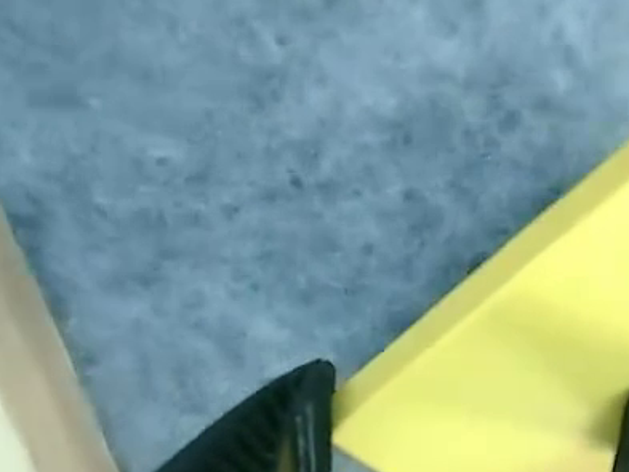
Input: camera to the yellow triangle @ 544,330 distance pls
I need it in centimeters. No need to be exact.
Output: Around 10 cm.
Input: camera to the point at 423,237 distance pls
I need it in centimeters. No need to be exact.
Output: Around 12 cm.
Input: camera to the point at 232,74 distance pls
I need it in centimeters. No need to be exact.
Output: Around 11 cm.
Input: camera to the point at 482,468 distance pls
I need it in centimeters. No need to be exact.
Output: Around 11 cm.
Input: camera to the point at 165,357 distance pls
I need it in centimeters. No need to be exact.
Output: Around 14 cm.
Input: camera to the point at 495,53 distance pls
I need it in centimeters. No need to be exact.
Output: Around 10 cm.
